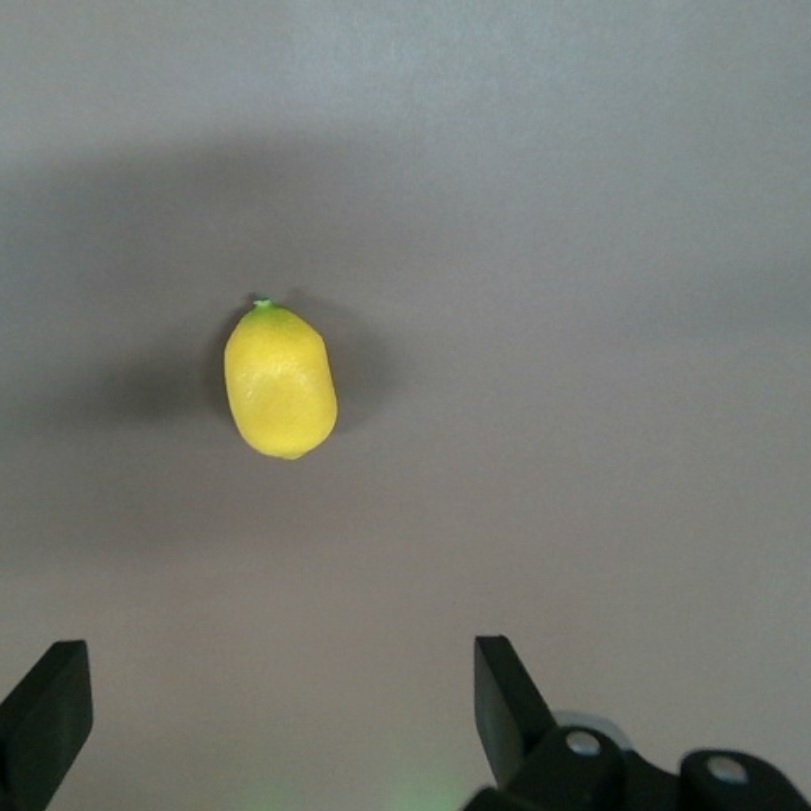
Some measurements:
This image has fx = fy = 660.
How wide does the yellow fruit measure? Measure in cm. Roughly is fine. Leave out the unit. 6
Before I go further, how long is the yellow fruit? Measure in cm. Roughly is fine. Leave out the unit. 9
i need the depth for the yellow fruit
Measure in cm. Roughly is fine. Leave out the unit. 35
